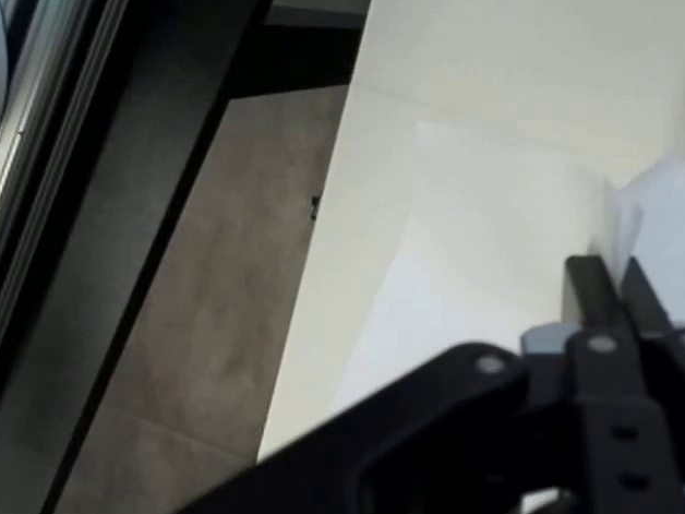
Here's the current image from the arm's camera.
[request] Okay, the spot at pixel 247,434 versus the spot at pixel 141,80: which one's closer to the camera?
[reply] The spot at pixel 141,80
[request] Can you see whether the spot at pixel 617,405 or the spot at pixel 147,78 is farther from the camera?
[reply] The spot at pixel 147,78
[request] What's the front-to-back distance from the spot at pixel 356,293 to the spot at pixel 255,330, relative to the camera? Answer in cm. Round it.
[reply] 95 cm
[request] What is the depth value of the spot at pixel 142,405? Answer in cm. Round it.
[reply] 139 cm
